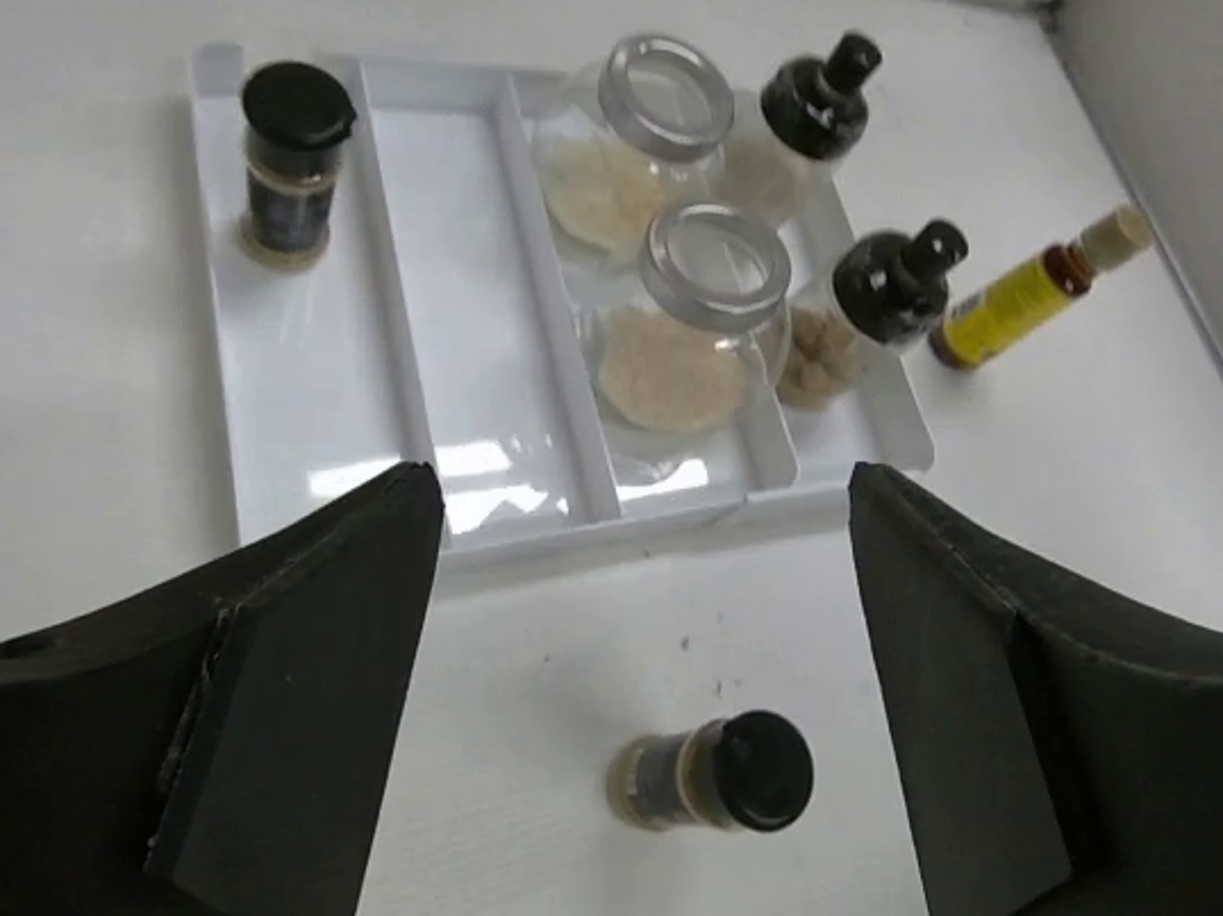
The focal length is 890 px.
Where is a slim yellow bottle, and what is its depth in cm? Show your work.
Location: (1030, 292)
Edge pixels: (936, 356), (1143, 219)
Size in pixels = sqrt((1143 - 936)^2 + (356 - 219)^2) = 248 px
Actual size ≈ 15.6 cm
Distance from the camera = focal length * actual size / size in pixels = 890 * 15.6 / 248 = 56.0 cm
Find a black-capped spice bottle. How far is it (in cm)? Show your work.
Location: (298, 110)
Edge pixels: (246, 165), (339, 165)
Size in pixels = 339 - 246 = 93 px
Actual size ≈ 3.7 cm
Distance from the camera = focal length * actual size / size in pixels = 890 * 3.7 / 93 = 35.4 cm
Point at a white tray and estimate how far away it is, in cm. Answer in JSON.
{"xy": [426, 346], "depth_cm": 43.7}
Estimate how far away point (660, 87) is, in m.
0.436
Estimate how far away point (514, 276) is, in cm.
47.5
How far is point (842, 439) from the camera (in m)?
0.532
